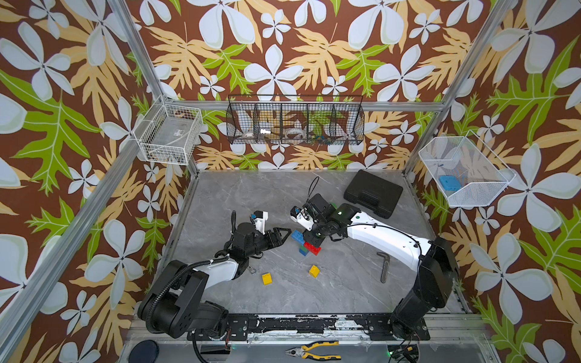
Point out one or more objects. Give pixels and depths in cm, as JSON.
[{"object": "yellow square brick", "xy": [314, 271], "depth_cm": 86.8}, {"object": "yellow square brick", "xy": [267, 278], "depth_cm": 84.6}, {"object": "black plastic tool case", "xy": [366, 187], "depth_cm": 110.4}, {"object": "blue object in basket", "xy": [450, 183], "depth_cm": 82.5}, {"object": "black wire basket", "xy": [338, 120], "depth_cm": 99.0}]
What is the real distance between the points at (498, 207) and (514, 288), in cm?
24.2
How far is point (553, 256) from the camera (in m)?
0.56
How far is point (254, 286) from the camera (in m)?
0.85
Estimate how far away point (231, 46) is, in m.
0.79
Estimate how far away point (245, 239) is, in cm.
69.5
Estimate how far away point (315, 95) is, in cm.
92.3
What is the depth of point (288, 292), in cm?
83.5
